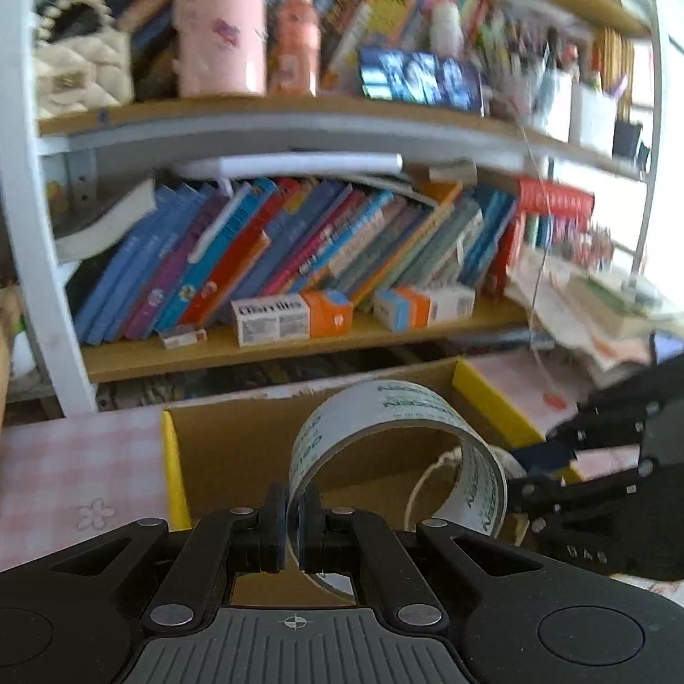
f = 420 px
1. closest to cam between the tape roll near 366,408 and the bookshelf near 124,360?
The tape roll
2. How long is the box near 269,319 physically? Give it in inches.
6 in
3. What's the camera depth reading for the box near 269,319? Give it in inches.
20 in
